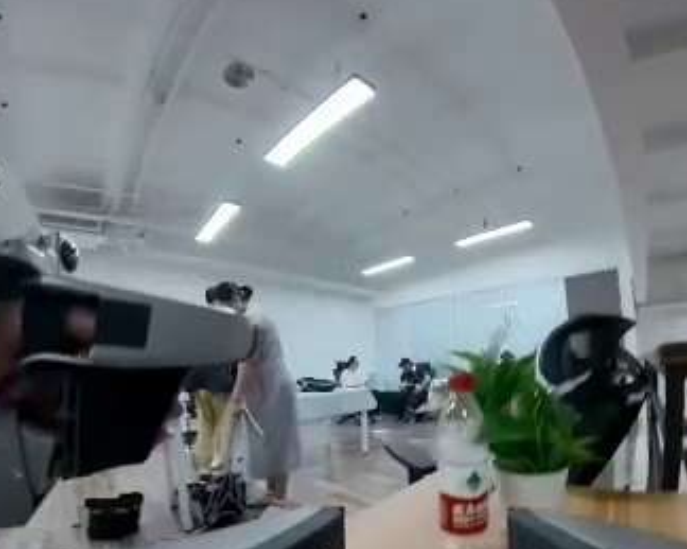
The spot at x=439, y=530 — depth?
35 centimeters
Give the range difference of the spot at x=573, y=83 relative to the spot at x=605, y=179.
-123 centimeters
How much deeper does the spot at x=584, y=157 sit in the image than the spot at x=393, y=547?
328 centimeters
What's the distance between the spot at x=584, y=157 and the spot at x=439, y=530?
487 centimeters
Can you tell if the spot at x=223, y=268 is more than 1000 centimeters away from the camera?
no
